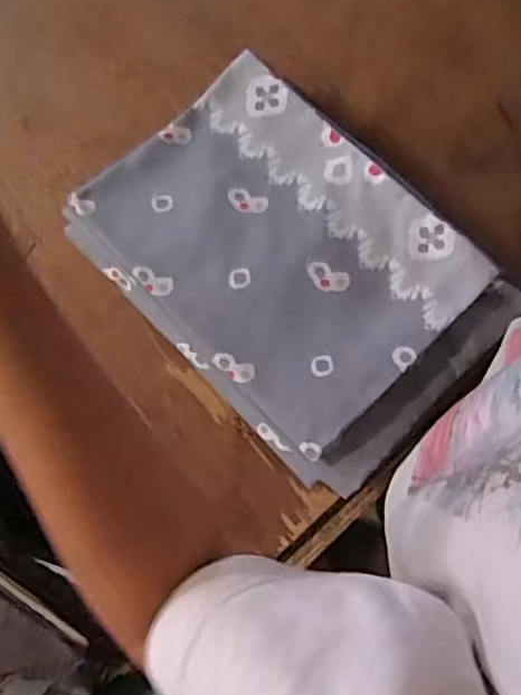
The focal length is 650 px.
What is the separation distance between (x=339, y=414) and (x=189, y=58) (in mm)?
431

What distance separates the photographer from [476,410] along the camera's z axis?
377 mm

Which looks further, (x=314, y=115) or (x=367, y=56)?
(x=367, y=56)

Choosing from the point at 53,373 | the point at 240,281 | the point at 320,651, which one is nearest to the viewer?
the point at 320,651

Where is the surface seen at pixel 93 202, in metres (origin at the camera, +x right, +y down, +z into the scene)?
(-0.151, -0.132, 0.584)

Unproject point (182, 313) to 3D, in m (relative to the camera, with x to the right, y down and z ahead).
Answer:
(-0.068, -0.029, 0.566)

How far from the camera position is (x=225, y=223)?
23.11 inches

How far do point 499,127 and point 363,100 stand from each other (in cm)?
14.4

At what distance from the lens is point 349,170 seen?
0.581 metres

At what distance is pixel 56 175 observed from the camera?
2.147 feet

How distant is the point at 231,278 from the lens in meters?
0.565

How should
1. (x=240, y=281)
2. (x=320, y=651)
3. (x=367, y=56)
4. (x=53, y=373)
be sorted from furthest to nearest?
(x=367, y=56) → (x=240, y=281) → (x=53, y=373) → (x=320, y=651)

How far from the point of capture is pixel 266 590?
27.6 centimetres

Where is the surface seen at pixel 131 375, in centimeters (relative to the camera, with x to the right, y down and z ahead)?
(-12.1, 2.6, 60.8)

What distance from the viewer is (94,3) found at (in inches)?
26.73

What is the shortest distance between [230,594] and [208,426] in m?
0.335

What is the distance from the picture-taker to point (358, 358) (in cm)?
55.6

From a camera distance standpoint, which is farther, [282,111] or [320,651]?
[282,111]

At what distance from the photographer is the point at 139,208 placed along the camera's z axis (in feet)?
1.935

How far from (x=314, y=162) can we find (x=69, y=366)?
0.384 meters

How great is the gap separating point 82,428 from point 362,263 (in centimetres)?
35.2

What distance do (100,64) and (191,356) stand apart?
34.5 centimetres
